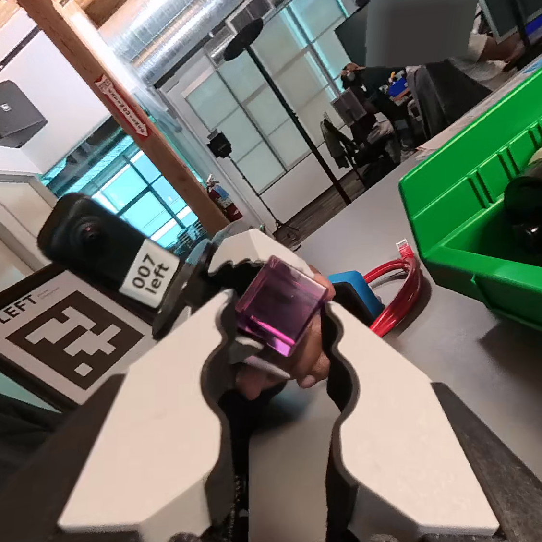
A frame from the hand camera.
The depth of point (154, 251) is 10.7 inches.
The actual distance between point (204, 19) and point (271, 503) is close to 229.0 inches.
The actual distance between point (472, 330) and point (95, 295) is close to 26.5 inches.
